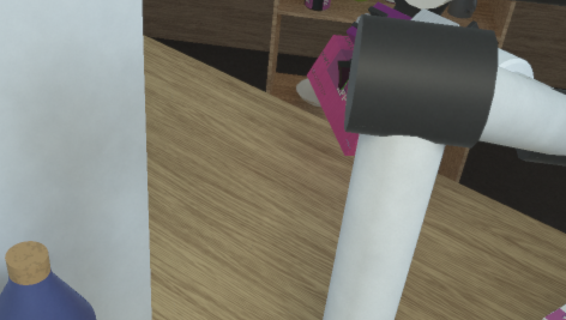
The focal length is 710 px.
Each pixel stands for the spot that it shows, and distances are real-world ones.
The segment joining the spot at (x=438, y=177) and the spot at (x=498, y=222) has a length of 12.9 cm.
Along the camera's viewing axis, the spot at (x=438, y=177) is 117.8 cm out.
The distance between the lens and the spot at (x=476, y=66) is 34.6 cm.
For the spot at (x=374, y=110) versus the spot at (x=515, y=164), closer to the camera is the spot at (x=374, y=110).
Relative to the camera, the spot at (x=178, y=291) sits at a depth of 91.5 cm.
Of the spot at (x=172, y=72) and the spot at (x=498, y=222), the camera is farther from the spot at (x=172, y=72).
